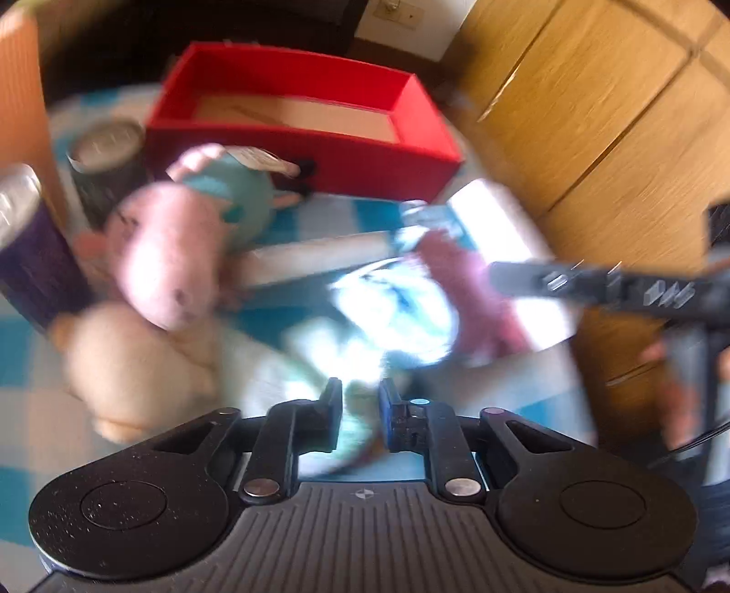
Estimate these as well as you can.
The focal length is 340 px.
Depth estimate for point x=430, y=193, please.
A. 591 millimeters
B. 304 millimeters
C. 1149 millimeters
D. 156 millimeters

B. 304 millimeters

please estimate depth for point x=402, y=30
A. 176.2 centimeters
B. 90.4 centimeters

B. 90.4 centimeters

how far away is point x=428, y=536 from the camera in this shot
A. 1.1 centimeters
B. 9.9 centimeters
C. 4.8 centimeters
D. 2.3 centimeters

C. 4.8 centimeters

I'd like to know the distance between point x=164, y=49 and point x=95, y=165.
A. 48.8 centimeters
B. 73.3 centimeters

B. 73.3 centimeters

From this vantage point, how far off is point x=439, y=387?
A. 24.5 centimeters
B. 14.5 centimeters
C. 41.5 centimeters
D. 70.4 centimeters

A. 24.5 centimeters

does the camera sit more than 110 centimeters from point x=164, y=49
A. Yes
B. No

B. No

